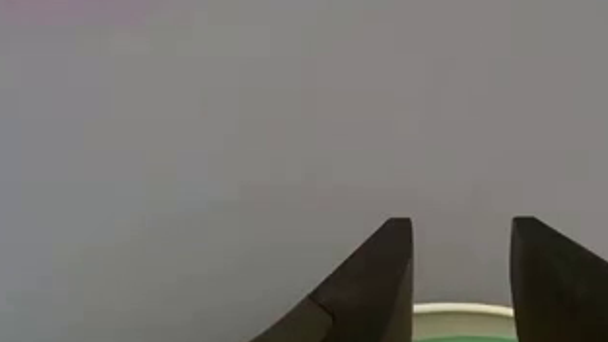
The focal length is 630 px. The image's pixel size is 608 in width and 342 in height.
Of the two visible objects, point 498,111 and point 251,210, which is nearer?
point 251,210

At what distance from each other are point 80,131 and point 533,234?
165mm

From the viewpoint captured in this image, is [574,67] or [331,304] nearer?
[331,304]

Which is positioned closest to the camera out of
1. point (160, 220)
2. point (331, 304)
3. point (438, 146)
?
point (331, 304)

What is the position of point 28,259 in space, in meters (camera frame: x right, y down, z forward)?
(-0.081, 0.026, 0.204)

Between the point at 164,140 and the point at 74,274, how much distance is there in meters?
0.050

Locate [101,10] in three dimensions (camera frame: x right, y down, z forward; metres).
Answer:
(-0.070, -0.057, 0.231)

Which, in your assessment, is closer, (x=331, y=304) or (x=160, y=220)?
(x=331, y=304)

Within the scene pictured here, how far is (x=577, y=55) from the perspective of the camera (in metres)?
0.274

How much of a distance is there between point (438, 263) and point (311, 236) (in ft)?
0.158

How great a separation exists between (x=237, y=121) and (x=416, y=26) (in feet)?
0.286

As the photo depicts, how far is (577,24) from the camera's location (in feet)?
0.916

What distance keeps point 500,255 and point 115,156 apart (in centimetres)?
14.3

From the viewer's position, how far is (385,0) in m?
0.259

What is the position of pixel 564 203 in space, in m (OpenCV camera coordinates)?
(0.108, 0.014, 0.249)

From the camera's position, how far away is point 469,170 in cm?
24.4

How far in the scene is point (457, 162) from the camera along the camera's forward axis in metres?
0.244

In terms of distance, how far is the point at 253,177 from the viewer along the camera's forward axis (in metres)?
0.225

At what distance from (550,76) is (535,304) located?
0.206 m

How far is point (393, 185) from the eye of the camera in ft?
0.773

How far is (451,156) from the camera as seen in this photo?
0.244 metres

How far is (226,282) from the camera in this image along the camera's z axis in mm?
213

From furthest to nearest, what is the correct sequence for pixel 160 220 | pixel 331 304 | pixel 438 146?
1. pixel 438 146
2. pixel 160 220
3. pixel 331 304
